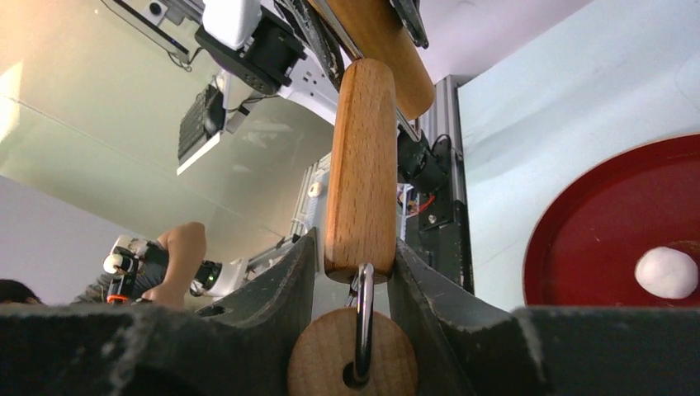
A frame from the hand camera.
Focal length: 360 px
How wide is the wooden roller at (x=361, y=218) where the fingers would close on it in centimeters? Leave out the unit. 2.3
Say the depth of the red tray. (Unit: centimeters) Leave out the unit. 40.8
Checking: how far is the wooden roller at (x=361, y=218) from my camera right now in centimeters? Leave out the unit. 11.1
